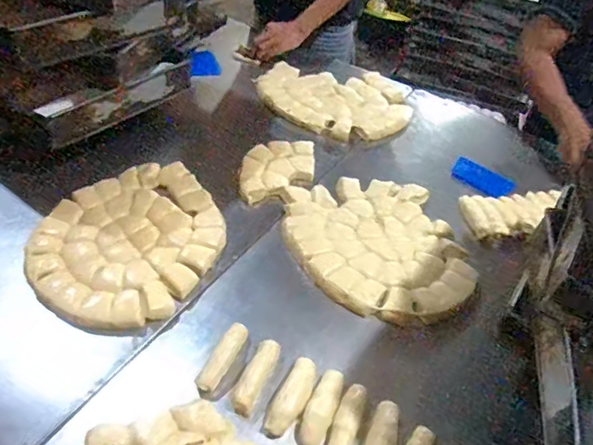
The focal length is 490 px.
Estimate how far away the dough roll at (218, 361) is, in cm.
66.7
